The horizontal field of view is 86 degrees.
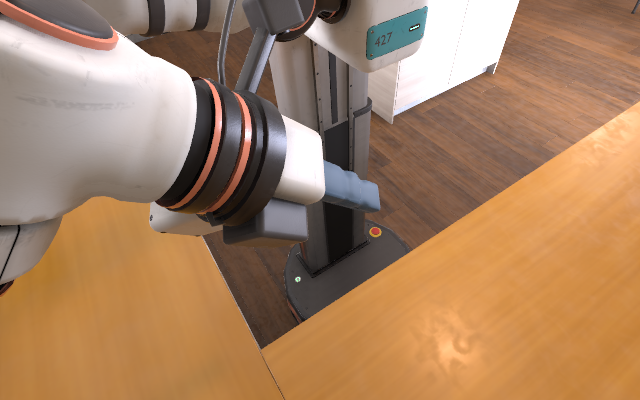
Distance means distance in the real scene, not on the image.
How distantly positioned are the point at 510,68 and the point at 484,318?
2.601m

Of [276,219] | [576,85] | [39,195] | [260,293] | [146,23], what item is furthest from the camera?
[576,85]

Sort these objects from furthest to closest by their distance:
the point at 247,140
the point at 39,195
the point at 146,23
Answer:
the point at 146,23
the point at 247,140
the point at 39,195

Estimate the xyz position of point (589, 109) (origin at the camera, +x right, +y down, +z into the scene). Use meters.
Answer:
(1.687, -0.566, 2.157)

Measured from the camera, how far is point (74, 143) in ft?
0.342

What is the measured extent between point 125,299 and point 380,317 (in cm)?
39.0

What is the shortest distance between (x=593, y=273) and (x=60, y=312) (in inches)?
31.67

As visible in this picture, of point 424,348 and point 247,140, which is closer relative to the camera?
point 247,140

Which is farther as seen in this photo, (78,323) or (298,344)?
(78,323)

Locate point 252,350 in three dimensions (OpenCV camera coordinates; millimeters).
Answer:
(-92, 206, 471)

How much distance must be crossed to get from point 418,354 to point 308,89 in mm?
536

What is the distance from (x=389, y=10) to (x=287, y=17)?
35.7 centimetres

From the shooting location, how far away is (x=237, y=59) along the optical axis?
2.871 meters

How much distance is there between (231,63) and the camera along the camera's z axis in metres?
2.834

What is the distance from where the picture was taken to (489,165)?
6.240ft

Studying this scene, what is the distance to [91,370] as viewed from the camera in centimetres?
46.8

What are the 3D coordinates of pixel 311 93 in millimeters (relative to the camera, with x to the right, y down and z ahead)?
(-18, -228, 736)

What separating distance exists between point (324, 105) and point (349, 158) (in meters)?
0.202

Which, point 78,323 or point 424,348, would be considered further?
point 78,323

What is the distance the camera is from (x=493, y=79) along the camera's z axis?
2439mm

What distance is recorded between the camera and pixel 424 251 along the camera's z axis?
554 mm

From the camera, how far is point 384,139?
209.9cm

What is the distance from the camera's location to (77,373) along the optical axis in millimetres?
467
